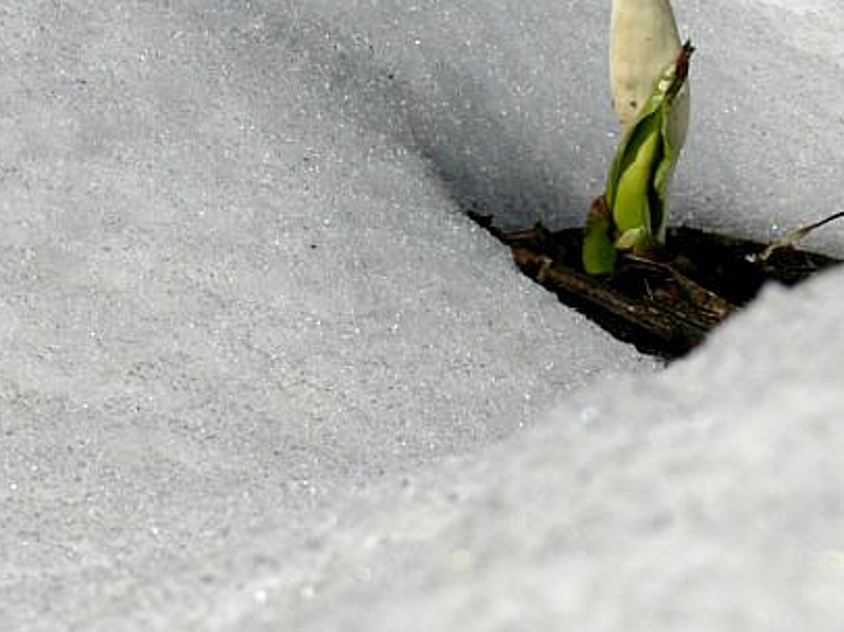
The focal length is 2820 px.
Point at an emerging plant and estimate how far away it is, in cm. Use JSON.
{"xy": [641, 109], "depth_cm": 143.1}
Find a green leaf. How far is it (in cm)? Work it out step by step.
Position in the image: (643, 169)
Opposite edges: (610, 271), (682, 44)
Apparent size = sqrt((682 - 610)^2 + (271 - 44)^2) = 238 px
Real size ≈ 12.2 cm
Distance from the camera = focal length * real size / apparent size = 2820 * 12.2 / 238 = 144.6 cm
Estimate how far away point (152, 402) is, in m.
1.311
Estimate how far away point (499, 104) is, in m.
1.602
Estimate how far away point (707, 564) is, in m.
0.859
